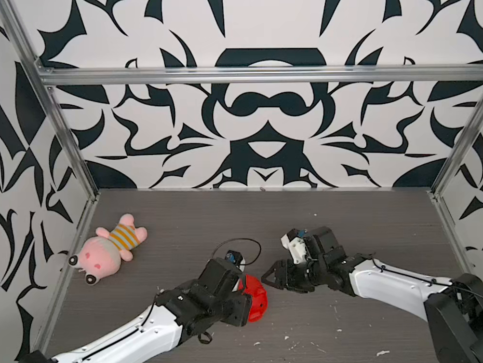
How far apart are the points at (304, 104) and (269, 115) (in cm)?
10.3
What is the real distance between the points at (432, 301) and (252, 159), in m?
0.780
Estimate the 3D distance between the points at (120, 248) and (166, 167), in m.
0.328
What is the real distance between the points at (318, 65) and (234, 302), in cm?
63.0
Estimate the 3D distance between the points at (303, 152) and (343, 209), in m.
0.239
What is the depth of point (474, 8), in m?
0.846
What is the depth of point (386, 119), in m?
1.079
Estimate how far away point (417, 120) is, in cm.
108.4
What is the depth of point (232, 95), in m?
1.011
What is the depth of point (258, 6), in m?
0.835
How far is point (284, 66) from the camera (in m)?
0.940
